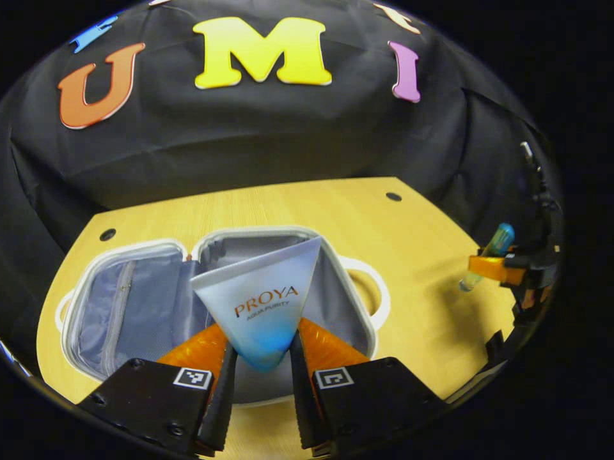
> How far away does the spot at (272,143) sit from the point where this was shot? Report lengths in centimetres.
Roughly 48.7 cm.
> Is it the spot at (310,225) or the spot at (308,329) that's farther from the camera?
The spot at (310,225).
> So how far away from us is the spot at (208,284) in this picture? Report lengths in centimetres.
Roughly 6.8 cm.
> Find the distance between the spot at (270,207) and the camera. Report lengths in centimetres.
Roughly 48.7 cm.
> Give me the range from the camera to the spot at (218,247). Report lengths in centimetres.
Roughly 30.4 cm.
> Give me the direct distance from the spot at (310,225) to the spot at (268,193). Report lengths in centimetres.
Roughly 17.5 cm.
